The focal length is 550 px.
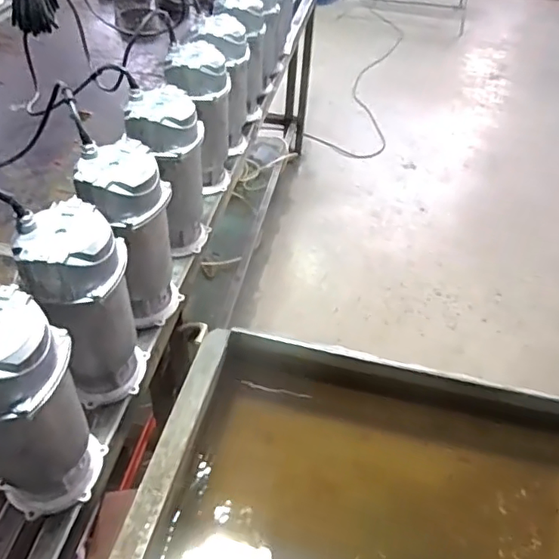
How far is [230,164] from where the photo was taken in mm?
1343

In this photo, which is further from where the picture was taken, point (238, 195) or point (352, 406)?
point (238, 195)

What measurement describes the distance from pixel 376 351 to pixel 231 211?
944 millimetres

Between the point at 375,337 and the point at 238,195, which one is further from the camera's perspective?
the point at 238,195

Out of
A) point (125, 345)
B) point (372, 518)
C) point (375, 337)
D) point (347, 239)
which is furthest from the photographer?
point (347, 239)

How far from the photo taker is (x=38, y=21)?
1.06 m

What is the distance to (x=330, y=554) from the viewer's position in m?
0.86

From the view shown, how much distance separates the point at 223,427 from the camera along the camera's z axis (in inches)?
38.94

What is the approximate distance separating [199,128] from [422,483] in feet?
2.43

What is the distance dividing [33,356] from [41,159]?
89.8 centimetres

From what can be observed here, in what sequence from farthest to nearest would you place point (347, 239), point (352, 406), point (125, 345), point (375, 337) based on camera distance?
point (347, 239)
point (375, 337)
point (352, 406)
point (125, 345)

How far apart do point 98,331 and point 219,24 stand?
0.82m

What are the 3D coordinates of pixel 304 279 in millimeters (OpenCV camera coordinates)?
(100, -2, 2251)

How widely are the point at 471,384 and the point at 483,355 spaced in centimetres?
121.6

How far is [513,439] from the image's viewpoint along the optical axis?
1.01 meters

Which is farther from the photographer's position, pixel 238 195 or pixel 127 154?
pixel 238 195

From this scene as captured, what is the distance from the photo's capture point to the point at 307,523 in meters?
0.92

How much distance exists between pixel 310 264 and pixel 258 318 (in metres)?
0.35

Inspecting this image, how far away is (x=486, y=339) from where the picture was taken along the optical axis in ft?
6.96

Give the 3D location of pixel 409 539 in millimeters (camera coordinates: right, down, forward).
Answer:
(215, 430, 914)

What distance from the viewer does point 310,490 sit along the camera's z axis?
3.158 feet

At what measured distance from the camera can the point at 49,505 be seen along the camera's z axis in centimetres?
72.9

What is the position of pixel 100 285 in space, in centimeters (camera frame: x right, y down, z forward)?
(-22.5, 0.8, 69.5)
